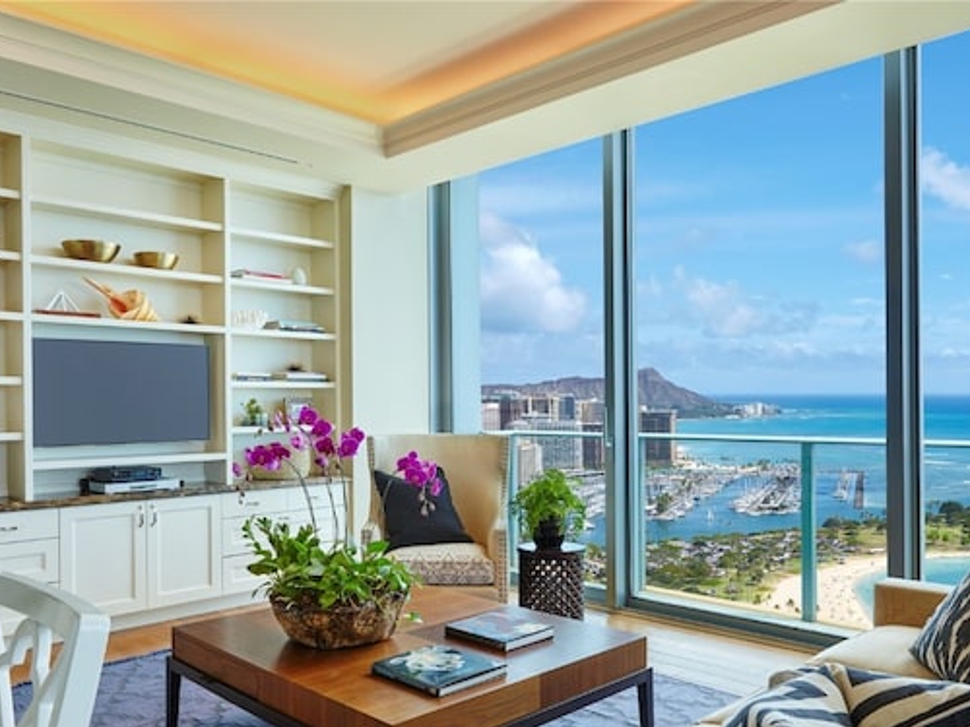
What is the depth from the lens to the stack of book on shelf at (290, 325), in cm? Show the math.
Opposite edges: (263, 325), (325, 329)
Actual span across the line of sight ≈ 39.4 cm
Span in the image = sqrt((325 - 263)^2 + (329 - 325)^2) = 62 px
Focal length ≈ 840 px
Distance from the camera = focal length * actual span / span in the image = 840 * 39.4 / 62 = 533.8 cm
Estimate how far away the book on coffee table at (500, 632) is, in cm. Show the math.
Opposite edges: (446, 624), (552, 637)
Actual span across the line of sight ≈ 35.0 cm
Span in the image = sqrt((552 - 446)^2 + (637 - 624)^2) = 107 px
Distance from the camera = focal length * actual span / span in the image = 840 * 35.0 / 107 = 274.8 cm
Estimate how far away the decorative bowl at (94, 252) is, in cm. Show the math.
Opposite edges: (60, 245), (120, 252)
Actual span across the line of sight ≈ 31.9 cm
Span in the image = sqrt((120 - 60)^2 + (252 - 245)^2) = 60 px
Distance from the camera = focal length * actual span / span in the image = 840 * 31.9 / 60 = 446.6 cm
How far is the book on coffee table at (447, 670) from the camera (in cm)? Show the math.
Opposite edges: (371, 672), (506, 664)
Actual span across the line of sight ≈ 38.0 cm
Span in the image = sqrt((506 - 371)^2 + (672 - 664)^2) = 135 px
Distance from the camera = focal length * actual span / span in the image = 840 * 38.0 / 135 = 236.4 cm
